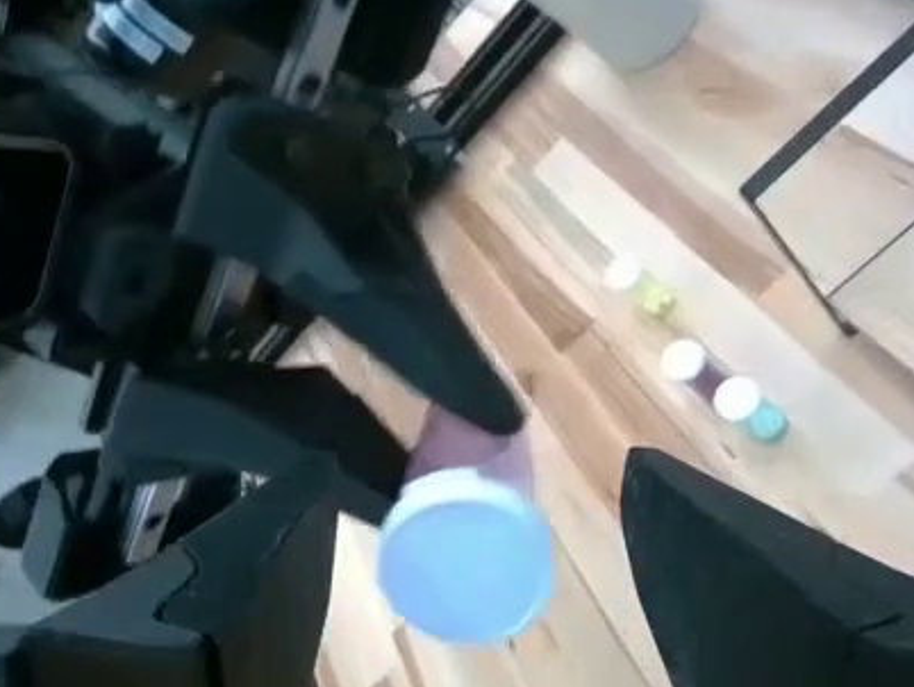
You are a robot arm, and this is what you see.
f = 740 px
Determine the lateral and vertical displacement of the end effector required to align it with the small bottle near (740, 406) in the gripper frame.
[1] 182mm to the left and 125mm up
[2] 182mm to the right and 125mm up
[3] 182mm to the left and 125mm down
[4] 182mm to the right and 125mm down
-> 4
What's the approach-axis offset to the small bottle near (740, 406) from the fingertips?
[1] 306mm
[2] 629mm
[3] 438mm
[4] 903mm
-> 1
